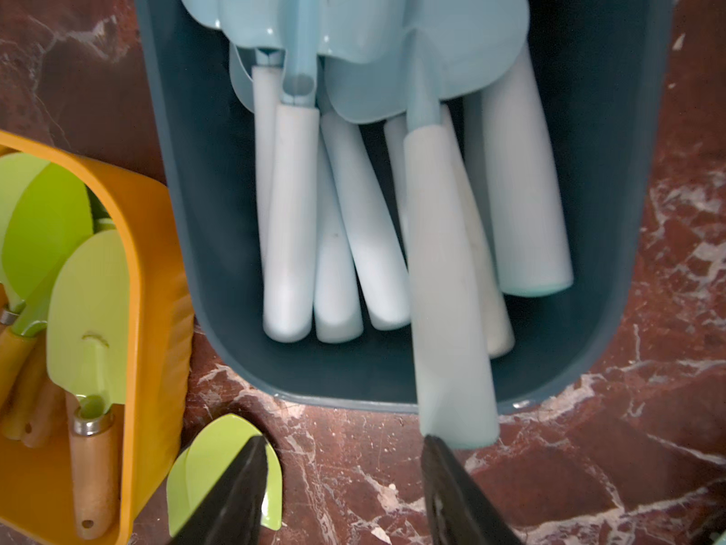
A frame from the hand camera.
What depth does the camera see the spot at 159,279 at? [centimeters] Approximately 15.4 cm
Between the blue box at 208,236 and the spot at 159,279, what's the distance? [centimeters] Approximately 4.1 cm
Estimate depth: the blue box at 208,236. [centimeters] Approximately 14.1 cm
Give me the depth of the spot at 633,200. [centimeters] Approximately 9.9 cm
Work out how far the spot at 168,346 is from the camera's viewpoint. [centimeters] Approximately 17.9 cm
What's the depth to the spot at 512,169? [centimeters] Approximately 12.1 cm
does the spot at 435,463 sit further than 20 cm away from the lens No
